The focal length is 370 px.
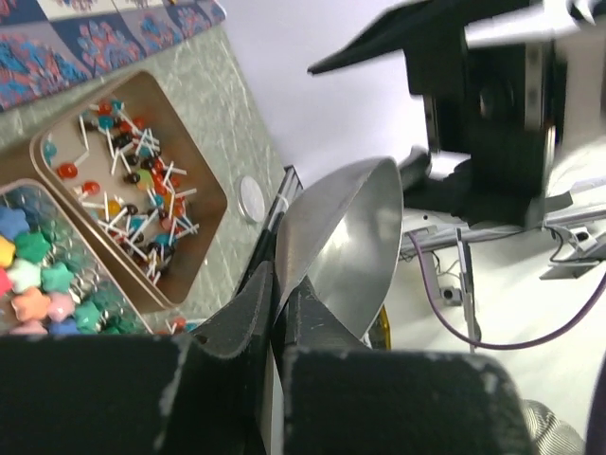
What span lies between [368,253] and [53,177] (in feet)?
0.724

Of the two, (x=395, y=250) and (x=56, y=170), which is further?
(x=56, y=170)

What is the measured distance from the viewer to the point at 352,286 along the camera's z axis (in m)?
0.214

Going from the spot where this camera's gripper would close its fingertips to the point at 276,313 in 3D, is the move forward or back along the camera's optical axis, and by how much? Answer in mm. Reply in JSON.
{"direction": "back", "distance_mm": 51}

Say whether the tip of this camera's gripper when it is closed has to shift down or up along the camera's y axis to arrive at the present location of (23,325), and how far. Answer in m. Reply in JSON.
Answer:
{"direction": "down", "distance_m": 0.049}

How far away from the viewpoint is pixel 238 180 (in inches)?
25.08

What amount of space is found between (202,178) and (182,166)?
0.090 feet

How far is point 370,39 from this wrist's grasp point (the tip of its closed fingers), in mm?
150

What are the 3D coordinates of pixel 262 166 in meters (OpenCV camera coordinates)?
(-0.080, -0.130, 0.759)

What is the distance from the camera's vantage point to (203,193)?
0.472 m

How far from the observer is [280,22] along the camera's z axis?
2.436 ft

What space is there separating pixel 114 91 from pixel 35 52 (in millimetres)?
76

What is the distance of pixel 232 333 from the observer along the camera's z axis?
0.261 ft

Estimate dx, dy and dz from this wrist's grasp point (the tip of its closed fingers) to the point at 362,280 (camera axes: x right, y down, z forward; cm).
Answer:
(4.1, 1.2, 6.7)

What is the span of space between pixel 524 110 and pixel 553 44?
1.33 inches

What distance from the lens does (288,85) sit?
0.814 m

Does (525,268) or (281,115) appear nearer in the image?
(281,115)

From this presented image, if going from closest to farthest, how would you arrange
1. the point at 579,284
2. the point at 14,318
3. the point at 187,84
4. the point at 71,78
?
the point at 14,318 → the point at 71,78 → the point at 187,84 → the point at 579,284

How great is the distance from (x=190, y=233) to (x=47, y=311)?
0.628ft

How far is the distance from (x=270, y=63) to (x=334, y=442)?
0.853m

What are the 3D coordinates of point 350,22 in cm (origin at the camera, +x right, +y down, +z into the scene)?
(9.7, -40.7, 72.3)

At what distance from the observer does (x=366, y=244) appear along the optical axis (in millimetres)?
221

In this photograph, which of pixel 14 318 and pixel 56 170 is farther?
pixel 56 170

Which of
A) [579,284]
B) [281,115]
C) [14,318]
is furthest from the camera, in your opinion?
[579,284]

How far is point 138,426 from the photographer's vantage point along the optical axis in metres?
0.029

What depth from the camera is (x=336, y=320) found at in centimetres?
9.0

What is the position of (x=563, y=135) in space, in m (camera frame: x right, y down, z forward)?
(0.144, -0.052, 0.201)
